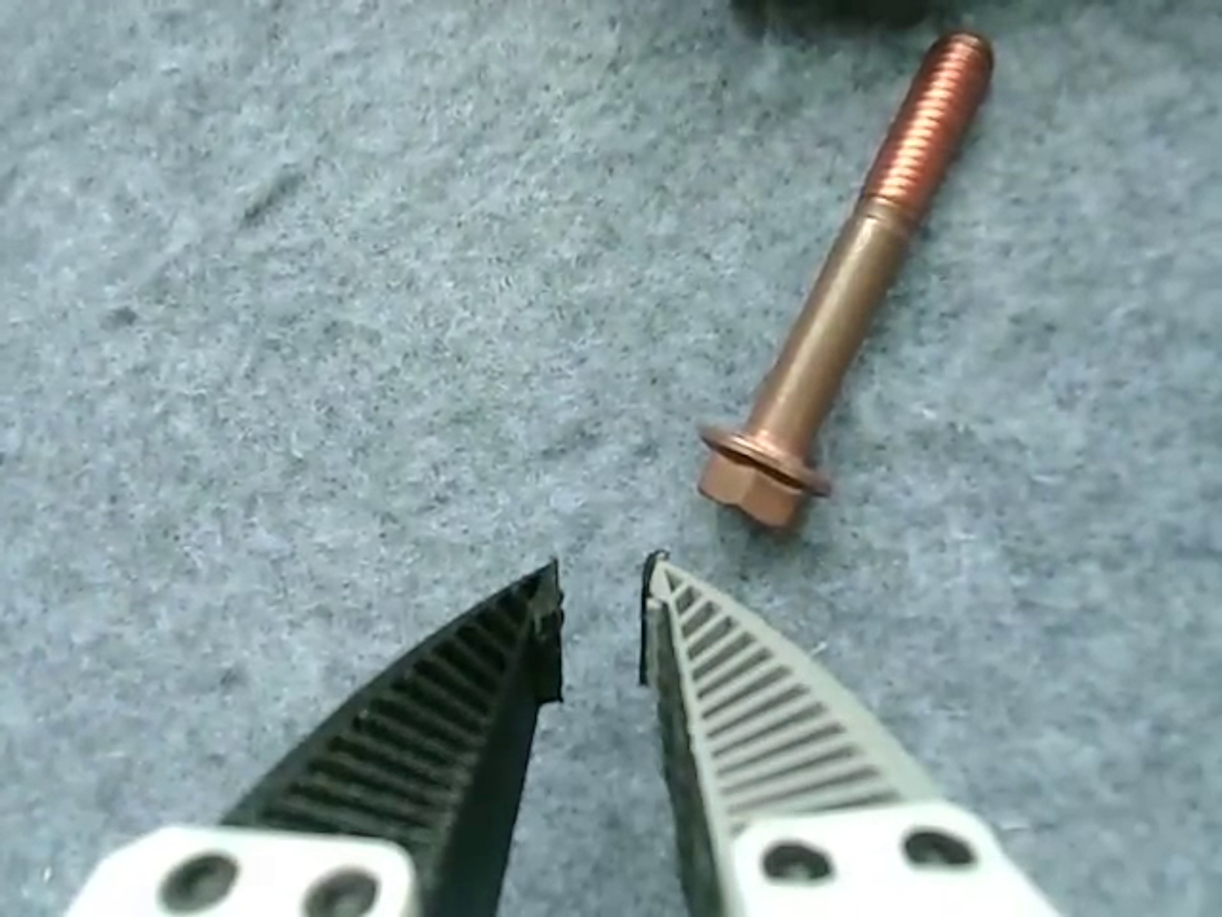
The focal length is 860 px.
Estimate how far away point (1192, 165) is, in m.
0.118
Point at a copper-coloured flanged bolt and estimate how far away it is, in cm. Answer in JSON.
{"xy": [835, 316], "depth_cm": 12.1}
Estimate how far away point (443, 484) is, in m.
0.148
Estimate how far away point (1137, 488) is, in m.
0.119
